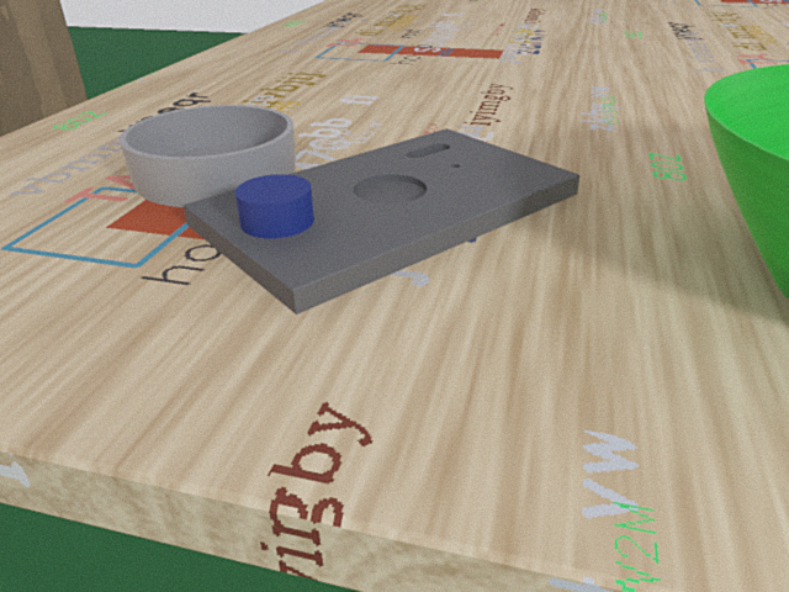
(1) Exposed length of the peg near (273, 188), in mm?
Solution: 16 millimeters
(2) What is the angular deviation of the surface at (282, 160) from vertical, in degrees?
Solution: 3 deg
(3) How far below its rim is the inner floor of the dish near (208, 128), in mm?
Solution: 23 millimeters
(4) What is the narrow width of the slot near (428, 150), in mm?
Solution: 11 millimeters
